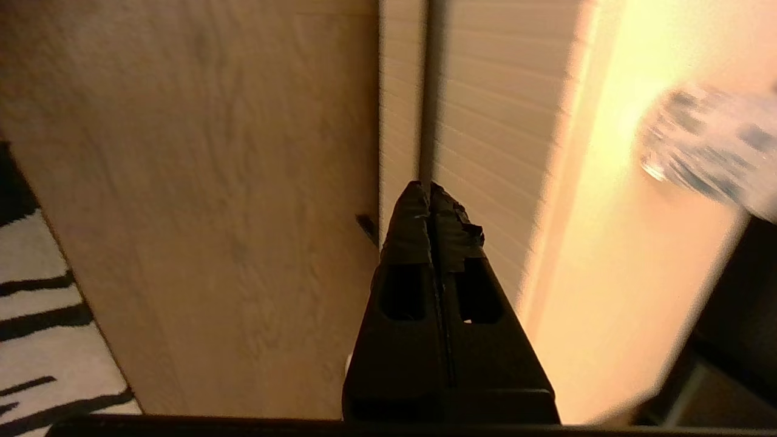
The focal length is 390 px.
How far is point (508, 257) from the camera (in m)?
0.328
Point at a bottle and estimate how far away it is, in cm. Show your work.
Pixel: (711, 152)
Edge pixels: (706, 196), (718, 90)
Size in the image = √((718 − 706)² + (196 − 90)²) = 107 px
Physical size ≈ 7.1 cm
Distance from the camera = focal length × physical size / size in the image = 390 × 7.1 / 107 = 25.9 cm
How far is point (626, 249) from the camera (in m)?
0.337
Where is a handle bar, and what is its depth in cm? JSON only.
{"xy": [428, 91], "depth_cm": 38.7}
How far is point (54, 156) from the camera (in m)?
0.493
